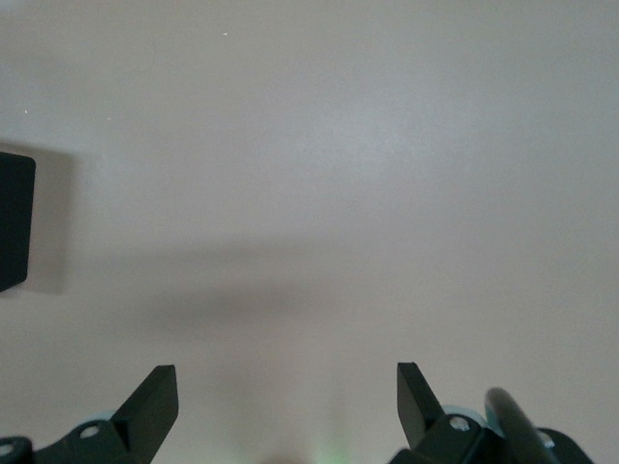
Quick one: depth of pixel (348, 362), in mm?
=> Roughly 681 mm.
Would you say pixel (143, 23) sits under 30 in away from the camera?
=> Yes.
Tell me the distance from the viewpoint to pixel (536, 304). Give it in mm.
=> Looks like 658 mm.
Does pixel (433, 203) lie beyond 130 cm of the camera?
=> No.
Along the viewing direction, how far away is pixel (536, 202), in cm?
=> I'd estimate 63.2 cm.
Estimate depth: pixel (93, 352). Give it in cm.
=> About 68.8 cm.
